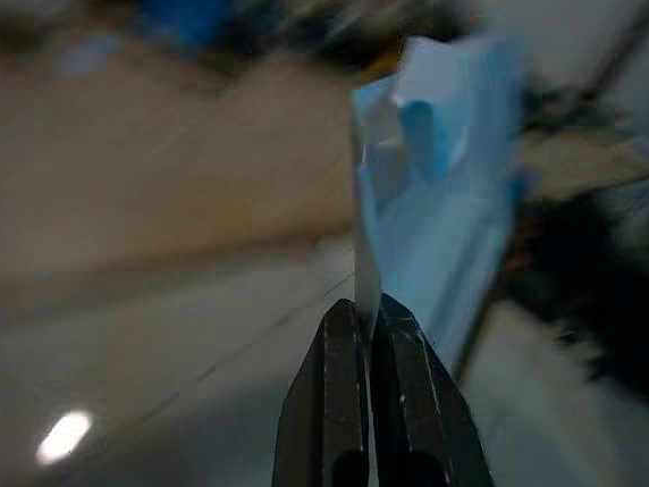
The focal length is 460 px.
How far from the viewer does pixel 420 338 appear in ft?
0.272

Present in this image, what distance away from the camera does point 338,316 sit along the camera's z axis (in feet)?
0.299

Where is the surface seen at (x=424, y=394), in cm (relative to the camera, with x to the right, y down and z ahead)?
(1.6, 2.4, 7.2)

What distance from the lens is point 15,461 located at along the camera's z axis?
82.5 centimetres

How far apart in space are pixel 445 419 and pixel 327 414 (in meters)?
0.018

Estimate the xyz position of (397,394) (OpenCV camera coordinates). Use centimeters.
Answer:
(1.2, 2.4, 7.3)

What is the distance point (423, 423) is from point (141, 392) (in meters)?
0.899

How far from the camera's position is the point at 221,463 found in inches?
34.42

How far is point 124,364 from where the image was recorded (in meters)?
0.853

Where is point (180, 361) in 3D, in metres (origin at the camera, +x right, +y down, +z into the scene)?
(-0.275, 0.226, 0.883)

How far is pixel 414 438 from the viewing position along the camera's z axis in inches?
2.61

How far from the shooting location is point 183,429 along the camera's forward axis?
0.867m

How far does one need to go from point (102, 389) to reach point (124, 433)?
8.8 centimetres

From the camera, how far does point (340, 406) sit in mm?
72

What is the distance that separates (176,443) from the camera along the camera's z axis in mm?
859

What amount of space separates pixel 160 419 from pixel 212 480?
0.498 ft

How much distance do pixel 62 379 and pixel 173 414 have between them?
0.208 metres
